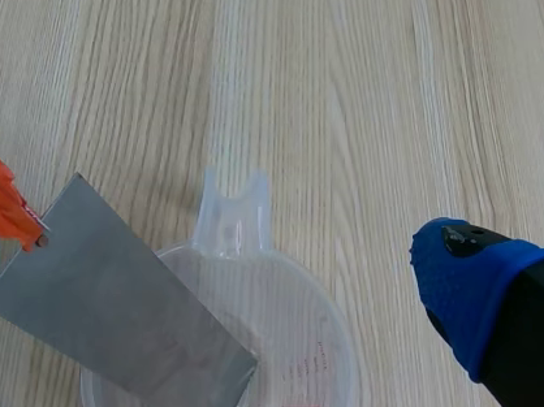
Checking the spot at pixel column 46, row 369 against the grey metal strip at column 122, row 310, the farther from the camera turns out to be the spot at pixel column 46, row 369.
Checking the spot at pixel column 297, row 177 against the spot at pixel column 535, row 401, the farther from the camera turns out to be the spot at pixel column 297, row 177.
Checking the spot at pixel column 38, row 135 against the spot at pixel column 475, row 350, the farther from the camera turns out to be the spot at pixel column 38, row 135.
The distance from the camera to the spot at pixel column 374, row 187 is 31.1 cm.
